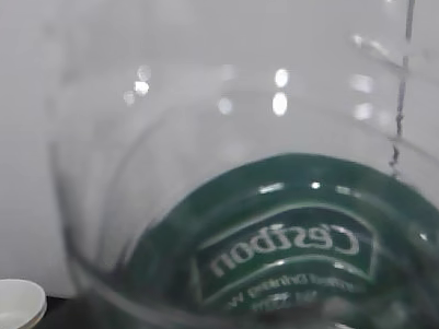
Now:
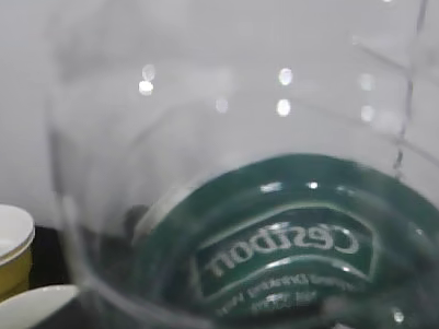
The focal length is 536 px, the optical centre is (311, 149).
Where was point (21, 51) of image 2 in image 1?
[35, 130]
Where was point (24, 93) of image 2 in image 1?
[37, 168]
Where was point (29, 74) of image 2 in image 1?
[42, 151]
